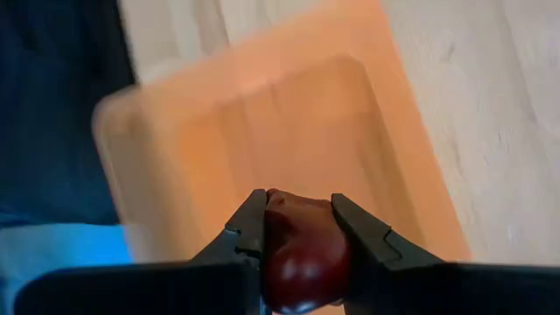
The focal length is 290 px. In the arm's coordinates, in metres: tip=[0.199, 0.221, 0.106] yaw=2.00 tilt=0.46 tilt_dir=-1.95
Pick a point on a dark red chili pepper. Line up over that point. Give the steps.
Dark red chili pepper: at (301, 254)
Spot straight below the gripper: (307, 204)
Gap right in the picture ≈ 0.008 m (as if seen from straight overhead; perspective puts the point's pixel left of the landing spot)
Gap up in the picture ≈ -0.005 m
Picture right, in the arm's axes = (cos(yaw), sin(yaw)) = (cos(2.00), sin(2.00)) = (-0.416, 0.909)
Picture up, in the arm's axes = (-sin(yaw), cos(yaw)) = (-0.909, -0.416)
Move = gap right · picture right + gap up · picture up = 0.008 · (-0.416, 0.909) + (-0.005) · (-0.909, -0.416) = (0.001, 0.009) m
Target = tip + move = (0.199, 0.221) + (0.001, 0.009) = (0.200, 0.230) m
Distance to move = √(0.001² + 0.009²) = 0.009 m
Lined up already (within 0.02 m)? 0.009 < 0.02, so yes
